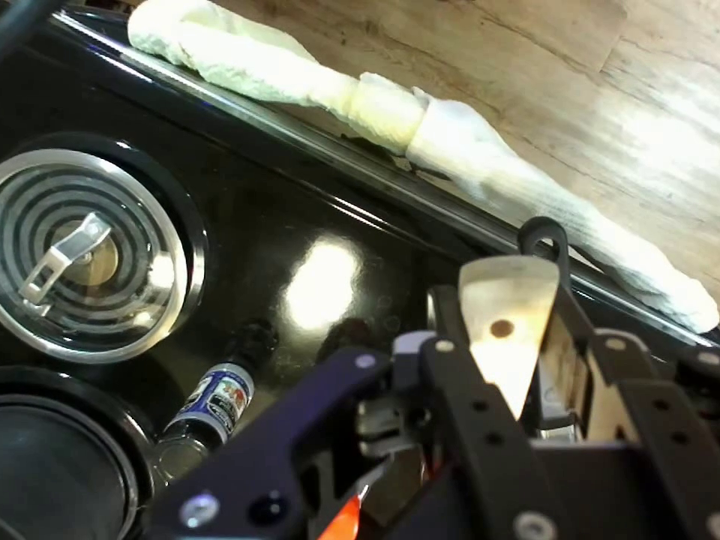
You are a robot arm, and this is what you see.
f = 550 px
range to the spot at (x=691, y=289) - 511 mm.
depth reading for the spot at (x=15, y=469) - 430 mm.
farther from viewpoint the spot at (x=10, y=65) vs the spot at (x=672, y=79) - The spot at (x=672, y=79).
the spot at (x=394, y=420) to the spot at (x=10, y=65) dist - 447 mm.
